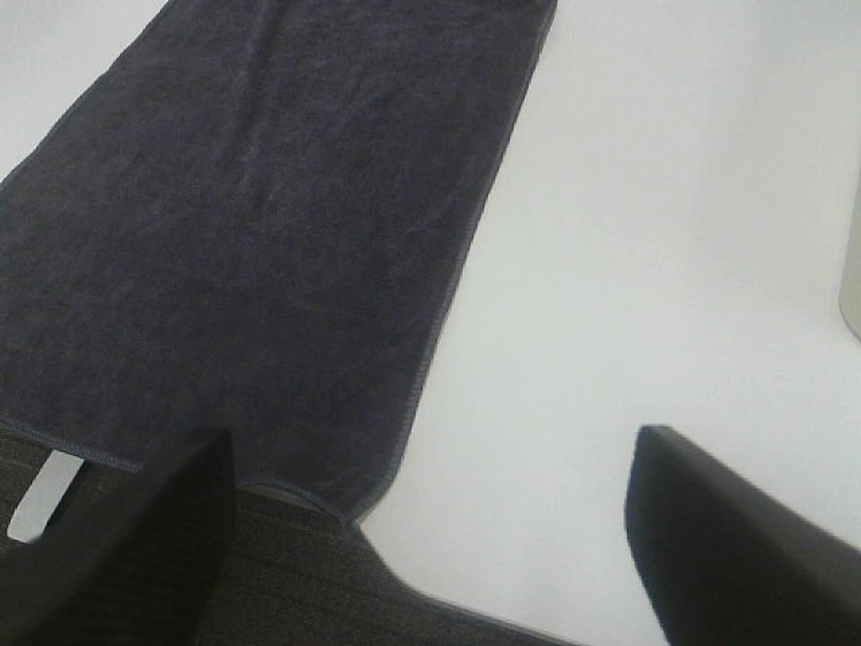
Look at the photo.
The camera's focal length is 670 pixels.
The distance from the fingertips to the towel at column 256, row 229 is 32 centimeters.
